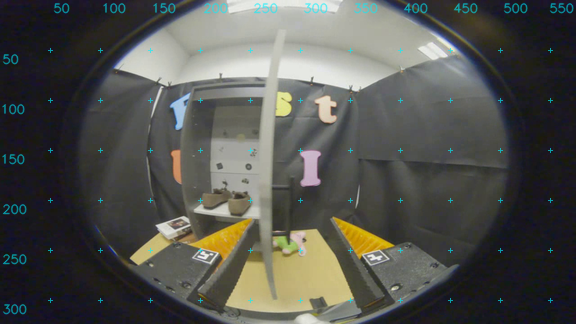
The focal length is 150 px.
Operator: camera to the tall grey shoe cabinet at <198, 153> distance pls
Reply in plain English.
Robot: 61.1 centimeters from the camera.
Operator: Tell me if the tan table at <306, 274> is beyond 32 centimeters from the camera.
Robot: yes
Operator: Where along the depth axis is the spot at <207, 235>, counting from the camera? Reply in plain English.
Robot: Maybe 59.0 centimeters.
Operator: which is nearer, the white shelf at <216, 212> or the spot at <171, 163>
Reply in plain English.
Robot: The white shelf at <216, 212> is the nearer one.
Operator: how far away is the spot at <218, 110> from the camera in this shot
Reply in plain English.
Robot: Approximately 76.0 centimeters.
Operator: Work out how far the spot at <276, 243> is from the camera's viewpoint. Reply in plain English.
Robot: Around 71.8 centimeters.
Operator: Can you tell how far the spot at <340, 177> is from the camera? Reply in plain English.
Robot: Maybe 116.0 centimeters.
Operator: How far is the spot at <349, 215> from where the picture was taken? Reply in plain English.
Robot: 119.7 centimeters, roughly.
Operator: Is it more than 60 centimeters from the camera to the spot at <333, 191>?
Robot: yes
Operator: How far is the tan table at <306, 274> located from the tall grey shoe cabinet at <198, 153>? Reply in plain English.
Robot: My estimate is 82.7 centimeters.
